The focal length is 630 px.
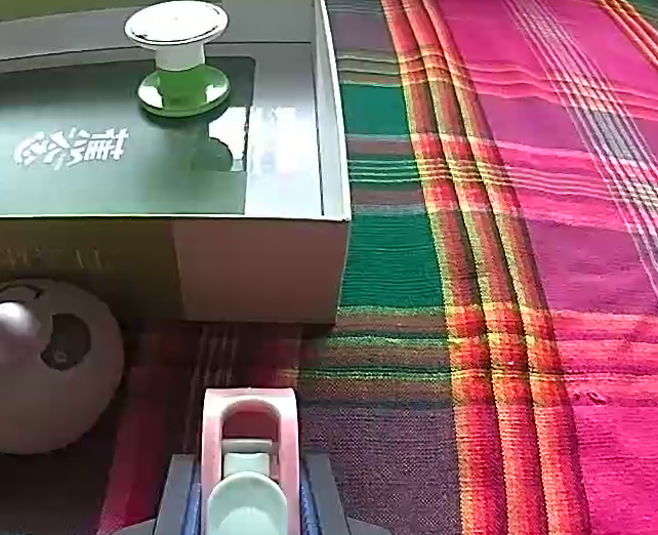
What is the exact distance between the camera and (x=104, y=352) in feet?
0.43

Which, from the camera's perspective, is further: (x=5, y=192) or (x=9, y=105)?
(x=9, y=105)

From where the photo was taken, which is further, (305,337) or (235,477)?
(305,337)

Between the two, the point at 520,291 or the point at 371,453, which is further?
the point at 520,291

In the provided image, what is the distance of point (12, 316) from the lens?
0.394 feet

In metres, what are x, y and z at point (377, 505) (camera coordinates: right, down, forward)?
(0.011, 0.050, 0.126)

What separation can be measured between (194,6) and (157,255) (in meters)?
0.11

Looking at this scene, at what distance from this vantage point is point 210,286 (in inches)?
5.69

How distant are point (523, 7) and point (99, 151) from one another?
0.24 m

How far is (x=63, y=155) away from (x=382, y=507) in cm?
15.2

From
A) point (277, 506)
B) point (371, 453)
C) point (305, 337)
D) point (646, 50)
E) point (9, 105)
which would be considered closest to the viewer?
point (277, 506)

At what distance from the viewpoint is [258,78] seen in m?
0.23

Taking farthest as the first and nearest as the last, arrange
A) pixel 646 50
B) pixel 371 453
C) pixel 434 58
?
pixel 646 50 → pixel 434 58 → pixel 371 453

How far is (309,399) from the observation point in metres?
0.14

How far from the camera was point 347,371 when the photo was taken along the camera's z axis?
5.84 inches

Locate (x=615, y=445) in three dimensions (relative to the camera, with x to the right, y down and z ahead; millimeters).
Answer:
(71, 41, 138)

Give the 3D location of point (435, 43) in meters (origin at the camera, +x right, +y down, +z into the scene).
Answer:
(0.050, -0.101, 0.270)

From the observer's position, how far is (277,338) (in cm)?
15.4

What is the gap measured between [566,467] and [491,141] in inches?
4.89

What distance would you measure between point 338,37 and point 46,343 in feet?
0.65

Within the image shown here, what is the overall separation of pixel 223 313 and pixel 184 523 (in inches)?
2.60

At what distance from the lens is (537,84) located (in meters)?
0.25

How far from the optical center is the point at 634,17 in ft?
1.11
